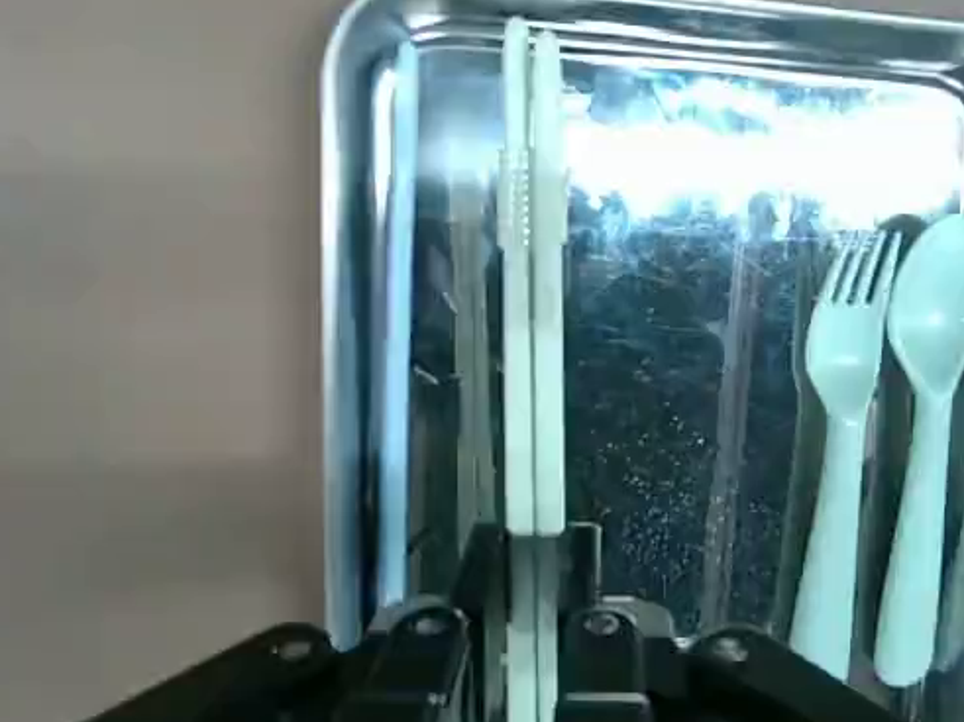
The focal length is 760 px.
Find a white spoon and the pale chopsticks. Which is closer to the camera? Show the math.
White spoon: at (927, 428), depth ≈ 23.0 cm
Pale chopsticks: at (531, 330), depth ≈ 14.1 cm
Compare the depths: 14.1 < 23.0
Answer: pale chopsticks
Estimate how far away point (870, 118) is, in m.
0.219
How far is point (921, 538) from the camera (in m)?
0.234
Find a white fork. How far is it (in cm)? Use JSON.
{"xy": [841, 428], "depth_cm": 22.8}
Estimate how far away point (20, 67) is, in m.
0.175
